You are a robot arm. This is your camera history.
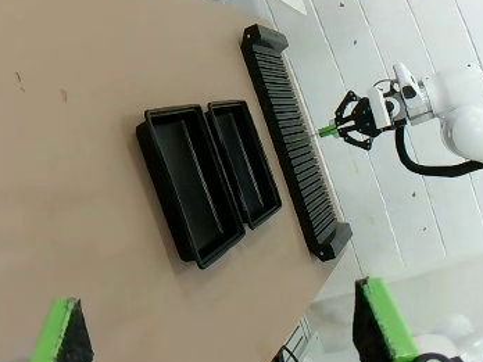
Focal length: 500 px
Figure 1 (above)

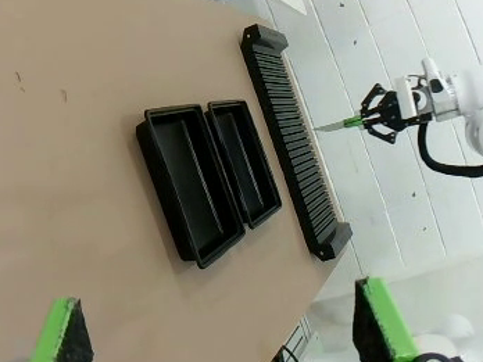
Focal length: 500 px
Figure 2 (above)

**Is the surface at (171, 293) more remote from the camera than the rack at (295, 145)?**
no

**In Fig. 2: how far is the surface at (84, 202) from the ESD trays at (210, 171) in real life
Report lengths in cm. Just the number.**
23.7

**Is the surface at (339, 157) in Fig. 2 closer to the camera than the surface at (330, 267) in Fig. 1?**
no

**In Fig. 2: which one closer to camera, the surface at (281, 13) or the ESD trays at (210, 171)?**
ESD trays at (210, 171)

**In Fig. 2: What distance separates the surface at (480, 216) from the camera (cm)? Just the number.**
193.2

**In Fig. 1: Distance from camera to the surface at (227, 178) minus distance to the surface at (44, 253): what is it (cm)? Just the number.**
28.3

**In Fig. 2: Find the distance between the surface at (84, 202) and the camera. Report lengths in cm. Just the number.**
45.8

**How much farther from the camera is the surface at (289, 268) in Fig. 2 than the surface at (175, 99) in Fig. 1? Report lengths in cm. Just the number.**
18.7

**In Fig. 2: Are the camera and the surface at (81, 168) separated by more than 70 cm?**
no

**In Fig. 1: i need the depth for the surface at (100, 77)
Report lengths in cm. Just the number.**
53.1

